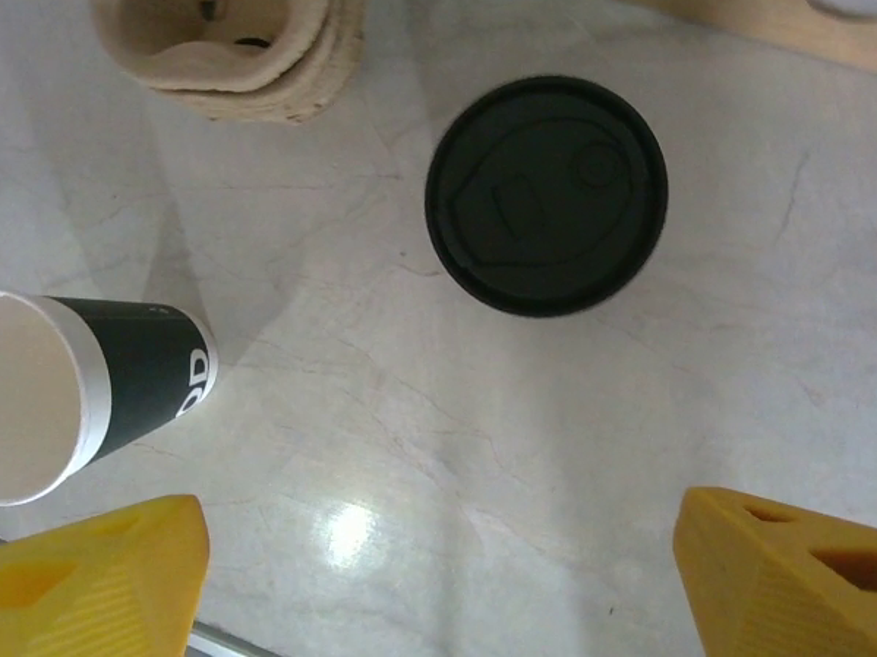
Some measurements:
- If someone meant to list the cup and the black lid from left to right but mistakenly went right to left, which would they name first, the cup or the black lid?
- the black lid
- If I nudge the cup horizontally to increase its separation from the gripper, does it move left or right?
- left
